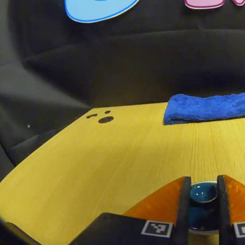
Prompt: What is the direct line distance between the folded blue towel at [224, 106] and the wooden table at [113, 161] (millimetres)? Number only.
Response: 336

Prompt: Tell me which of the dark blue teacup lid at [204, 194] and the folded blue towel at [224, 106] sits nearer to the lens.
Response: dark blue teacup lid

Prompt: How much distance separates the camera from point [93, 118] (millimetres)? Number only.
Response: 640

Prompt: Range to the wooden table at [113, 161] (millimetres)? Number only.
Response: 352

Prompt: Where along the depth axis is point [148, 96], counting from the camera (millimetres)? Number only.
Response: 595

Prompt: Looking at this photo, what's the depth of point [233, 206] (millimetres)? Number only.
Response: 83

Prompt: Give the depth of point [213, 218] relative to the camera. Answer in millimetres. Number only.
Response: 92

